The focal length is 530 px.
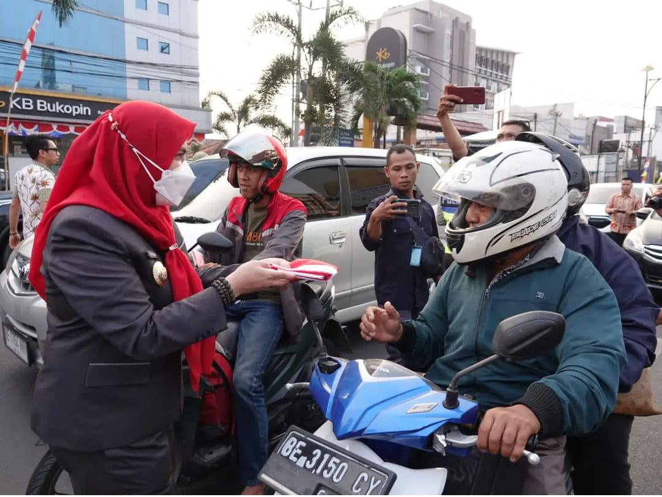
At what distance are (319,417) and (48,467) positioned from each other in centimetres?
123

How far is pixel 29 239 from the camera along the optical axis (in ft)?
12.9

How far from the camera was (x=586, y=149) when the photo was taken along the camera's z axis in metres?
67.6

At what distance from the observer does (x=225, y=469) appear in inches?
104

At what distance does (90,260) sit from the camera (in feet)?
4.81

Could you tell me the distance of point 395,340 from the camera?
1.86 meters

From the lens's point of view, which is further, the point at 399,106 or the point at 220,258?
the point at 399,106

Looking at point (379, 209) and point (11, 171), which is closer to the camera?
point (379, 209)

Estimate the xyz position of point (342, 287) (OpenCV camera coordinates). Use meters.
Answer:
(0.10, 0.35, 4.88)

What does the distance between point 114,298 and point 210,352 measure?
1.45 feet

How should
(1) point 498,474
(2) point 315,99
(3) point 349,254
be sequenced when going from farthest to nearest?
1. (2) point 315,99
2. (3) point 349,254
3. (1) point 498,474

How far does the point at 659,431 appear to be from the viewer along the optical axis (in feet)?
12.2

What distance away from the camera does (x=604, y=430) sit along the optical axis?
1956mm

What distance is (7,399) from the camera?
3.83 metres

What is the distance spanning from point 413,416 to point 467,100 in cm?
270

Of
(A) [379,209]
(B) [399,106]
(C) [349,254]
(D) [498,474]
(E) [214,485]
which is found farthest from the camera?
(B) [399,106]

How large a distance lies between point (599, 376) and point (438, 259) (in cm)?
237

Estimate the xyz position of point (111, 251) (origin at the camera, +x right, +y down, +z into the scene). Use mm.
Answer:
(-617, 9, 1492)

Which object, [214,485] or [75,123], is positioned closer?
[214,485]

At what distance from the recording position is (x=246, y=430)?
247 centimetres

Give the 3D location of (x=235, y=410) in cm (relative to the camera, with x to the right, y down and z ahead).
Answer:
(-45, 76, 249)

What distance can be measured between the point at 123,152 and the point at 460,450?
1.25m

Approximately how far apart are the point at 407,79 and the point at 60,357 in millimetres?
20905
